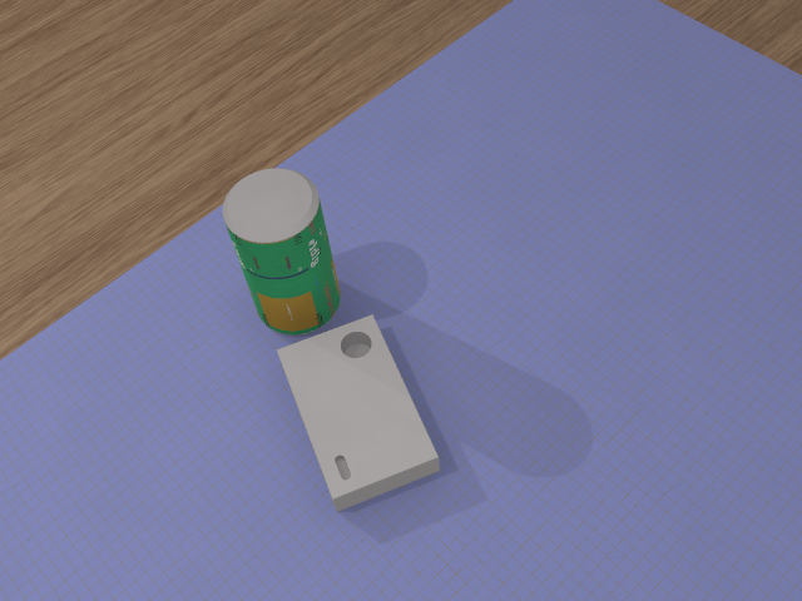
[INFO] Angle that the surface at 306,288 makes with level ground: 90°
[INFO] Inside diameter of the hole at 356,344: 2 centimeters
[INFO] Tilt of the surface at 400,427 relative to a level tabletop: 0°
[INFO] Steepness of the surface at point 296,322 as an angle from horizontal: 90°
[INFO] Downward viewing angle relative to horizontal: 55°
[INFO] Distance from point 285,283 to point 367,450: 13 centimeters
